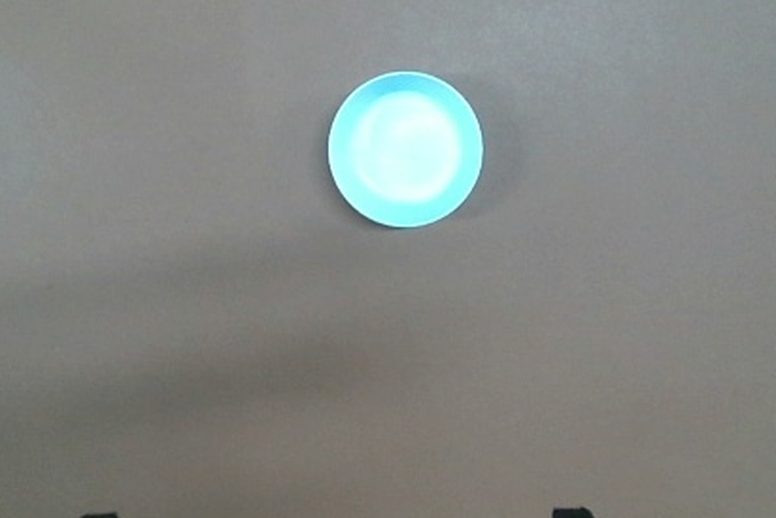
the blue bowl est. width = 126mm
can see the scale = Nope
